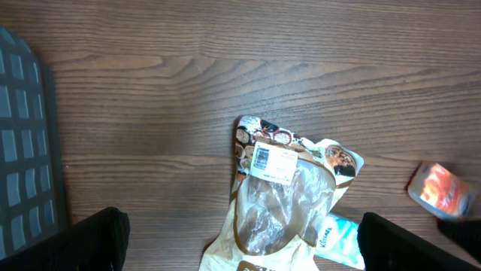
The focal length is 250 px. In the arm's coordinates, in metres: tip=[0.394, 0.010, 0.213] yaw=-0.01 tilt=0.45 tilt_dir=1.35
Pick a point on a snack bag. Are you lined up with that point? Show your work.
Snack bag: pixel (443, 194)
Going straight down, the gripper lands at: (223, 160)
Offset right in the image ≈ 0.282 m
Offset up in the image ≈ -0.042 m
Image right, in the arm's axes = (cos(yaw), sin(yaw)) = (cos(-0.01), sin(-0.01)) = (1.000, -0.010)
Image up, in the arm's axes = (-sin(yaw), cos(yaw)) = (0.010, 1.000)
Move = offset right × image right + offset up × image up = 0.282 × (1.000, -0.010) + (-0.042) × (0.010, 1.000) = (0.282, -0.045) m
Target = tip + move = (0.394, 0.010) + (0.282, -0.045) = (0.676, -0.035) m
Distance to move = √(0.282² + (-0.045)²) = 0.286 m
Lined up (within 0.02 m)? 0.286 ≥ 0.02, so no
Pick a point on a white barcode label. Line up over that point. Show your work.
White barcode label: pixel (274, 159)
Going straight down, the gripper lands at: (223, 160)
Offset right in the image ≈ 0.056 m
Offset up in the image ≈ 0.007 m
Image right, in the arm's axes = (cos(yaw), sin(yaw)) = (cos(-0.01), sin(-0.01)) = (1.000, -0.010)
Image up, in the arm's axes = (-sin(yaw), cos(yaw)) = (0.010, 1.000)
Move = offset right × image right + offset up × image up = 0.056 × (1.000, -0.010) + 0.007 × (0.010, 1.000) = (0.056, 0.006) m
Target = tip + move = (0.394, 0.010) + (0.056, 0.006) = (0.450, 0.016) m
Distance to move = √(0.056² + 0.006²) = 0.056 m
Lined up to begin with (within 0.02 m)? 0.056 ≥ 0.02, so no
